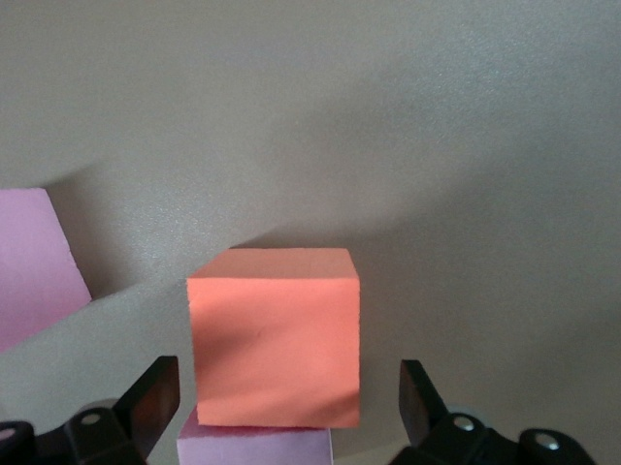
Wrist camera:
Question: Must the gripper travel right to line up horizontally with the pink block at (44, 290), which stays where it is?
Answer: no

Question: To get the orange block at (275, 312) over to the pink block at (44, 290), would it have to go right or left in the image?
Answer: left

